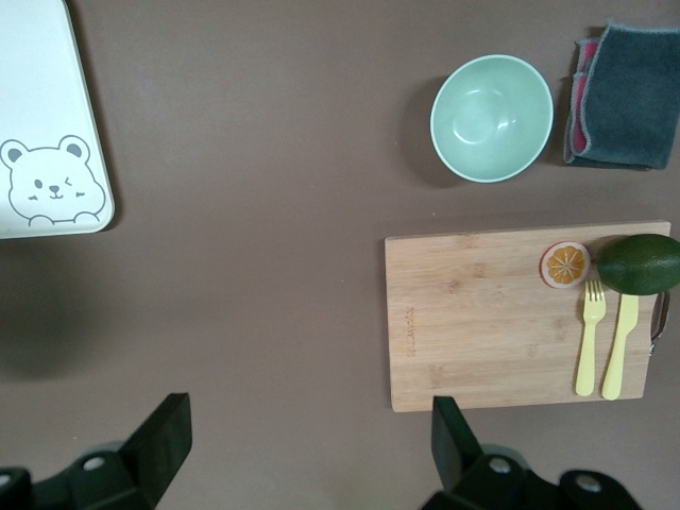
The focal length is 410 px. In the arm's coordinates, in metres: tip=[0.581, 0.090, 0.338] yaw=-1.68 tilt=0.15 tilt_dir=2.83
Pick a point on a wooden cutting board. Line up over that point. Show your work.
Wooden cutting board: at (482, 335)
Where the gripper would land: (339, 233)
Gap right in the image ≈ 0.179 m
Gap up in the image ≈ -0.128 m
Image right, in the arm's axes = (cos(yaw), sin(yaw)) = (cos(-1.68), sin(-1.68)) = (-0.109, -0.994)
Image up, in the arm's axes = (-sin(yaw), cos(yaw)) = (0.994, -0.109)
Move = gap right × image right + gap up × image up = 0.179 × (-0.109, -0.994) + (-0.128) × (0.994, -0.109) = (-0.147, -0.164) m
Goal = tip + move = (0.581, 0.090) + (-0.147, -0.164) = (0.434, -0.074) m
Length of the move = √((-0.147)² + (-0.164)²) = 0.220 m
Lined up already (within 0.02 m)? 0.220 ≥ 0.02, so no
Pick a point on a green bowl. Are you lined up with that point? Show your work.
Green bowl: at (492, 111)
Where the gripper would land: (339, 233)
Gap right in the image ≈ 0.166 m
Gap up in the image ≈ 0.137 m
Image right, in the arm's axes = (cos(yaw), sin(yaw)) = (cos(-1.68), sin(-1.68)) = (-0.109, -0.994)
Image up, in the arm's axes = (-sin(yaw), cos(yaw)) = (0.994, -0.109)
Move = gap right × image right + gap up × image up = 0.166 × (-0.109, -0.994) + 0.137 × (0.994, -0.109) = (0.118, -0.180) m
Goal = tip + move = (0.581, 0.090) + (0.118, -0.180) = (0.699, -0.090) m
Length of the move = √(0.118² + (-0.180)²) = 0.215 m
Lined up (within 0.02 m)? 0.215 ≥ 0.02, so no
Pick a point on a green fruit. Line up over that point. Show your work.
Green fruit: at (639, 265)
Where the gripper would land: (339, 233)
Gap right in the image ≈ 0.316 m
Gap up in the image ≈ -0.021 m
Image right, in the arm's axes = (cos(yaw), sin(yaw)) = (cos(-1.68), sin(-1.68)) = (-0.109, -0.994)
Image up, in the arm's axes = (-sin(yaw), cos(yaw)) = (0.994, -0.109)
Move = gap right × image right + gap up × image up = 0.316 × (-0.109, -0.994) + (-0.021) × (0.994, -0.109) = (-0.055, -0.312) m
Goal = tip + move = (0.581, 0.090) + (-0.055, -0.312) = (0.526, -0.222) m
Length of the move = √((-0.055)² + (-0.312)²) = 0.317 m
Lined up already (within 0.02 m)? 0.317 ≥ 0.02, so no
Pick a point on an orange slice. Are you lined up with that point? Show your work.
Orange slice: at (565, 262)
Where the gripper would land: (339, 233)
Gap right in the image ≈ 0.266 m
Gap up in the image ≈ -0.032 m
Image right, in the arm's axes = (cos(yaw), sin(yaw)) = (cos(-1.68), sin(-1.68)) = (-0.109, -0.994)
Image up, in the arm's axes = (-sin(yaw), cos(yaw)) = (0.994, -0.109)
Move = gap right × image right + gap up × image up = 0.266 × (-0.109, -0.994) + (-0.032) × (0.994, -0.109) = (-0.061, -0.261) m
Goal = tip + move = (0.581, 0.090) + (-0.061, -0.261) = (0.520, -0.171) m
Length of the move = √((-0.061)² + (-0.261)²) = 0.268 m
Lined up (within 0.02 m)? 0.268 ≥ 0.02, so no
